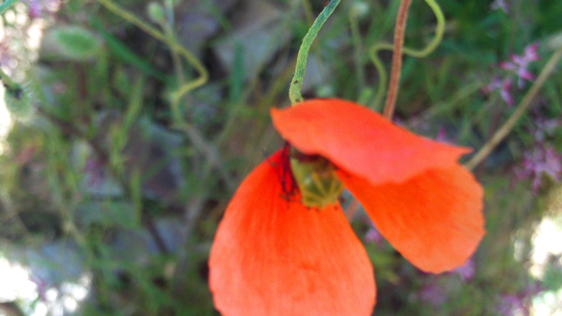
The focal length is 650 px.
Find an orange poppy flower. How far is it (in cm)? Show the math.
Location: (315, 241)
Opposite edges: (220, 313), (447, 145)
Size in pixels = √((447 − 220)² + (313 − 145)²) = 282 px
Actual size ≈ 5.3 cm
Depth = focal length × actual size / size in pixels = 650 × 5.3 / 282 = 12.2 cm
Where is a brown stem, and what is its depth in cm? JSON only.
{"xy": [550, 61], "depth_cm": 15.6}
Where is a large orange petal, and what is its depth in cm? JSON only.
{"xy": [289, 270], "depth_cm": 12.3}
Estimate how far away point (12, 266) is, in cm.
20.5
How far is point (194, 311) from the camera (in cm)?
20.6
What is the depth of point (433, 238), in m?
0.12
